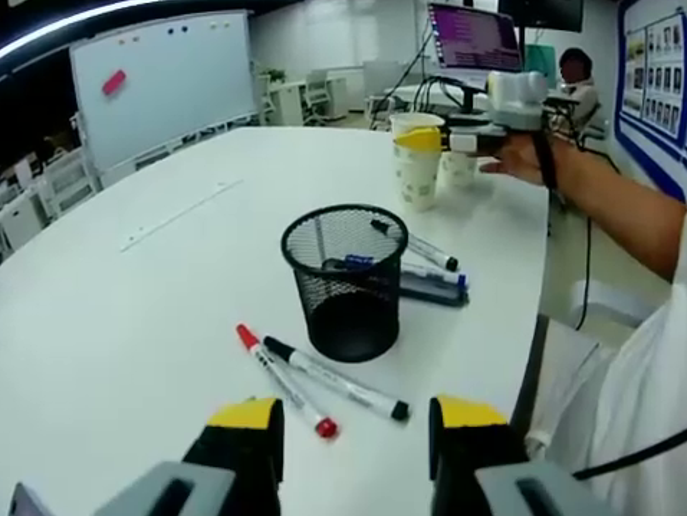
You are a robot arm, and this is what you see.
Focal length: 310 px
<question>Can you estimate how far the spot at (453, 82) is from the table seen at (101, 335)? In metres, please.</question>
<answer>approximately 0.885 m</answer>
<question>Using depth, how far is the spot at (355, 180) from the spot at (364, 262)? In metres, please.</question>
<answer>approximately 0.318 m</answer>
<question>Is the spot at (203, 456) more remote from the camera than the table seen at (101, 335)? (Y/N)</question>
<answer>N</answer>
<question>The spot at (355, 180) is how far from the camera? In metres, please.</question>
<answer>approximately 0.552 m</answer>
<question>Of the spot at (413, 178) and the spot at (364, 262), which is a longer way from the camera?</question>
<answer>the spot at (413, 178)</answer>
